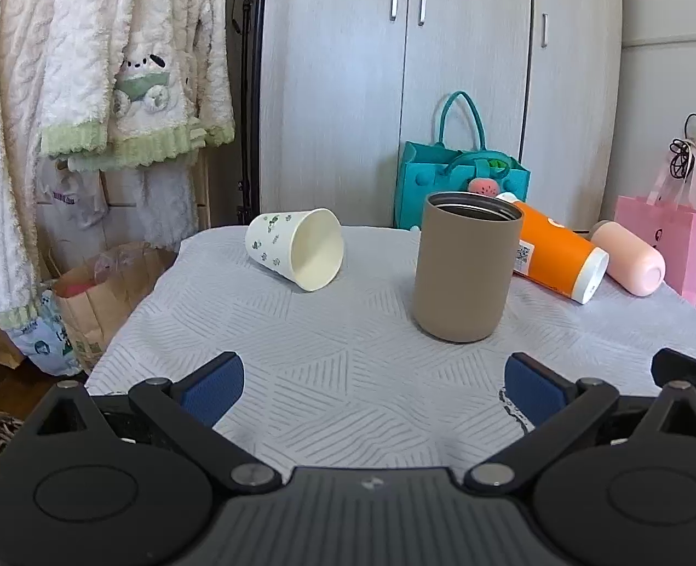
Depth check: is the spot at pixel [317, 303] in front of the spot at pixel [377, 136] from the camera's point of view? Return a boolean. true
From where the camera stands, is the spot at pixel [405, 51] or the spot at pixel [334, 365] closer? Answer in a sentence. The nearer one is the spot at pixel [334, 365].
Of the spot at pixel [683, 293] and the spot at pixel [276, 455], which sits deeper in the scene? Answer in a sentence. The spot at pixel [683, 293] sits farther back.
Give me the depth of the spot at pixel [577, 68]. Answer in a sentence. The camera is 35.6 in from the spot at pixel [577, 68].
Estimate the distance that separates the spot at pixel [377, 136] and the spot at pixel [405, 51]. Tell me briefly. Approximately 8.9 in.
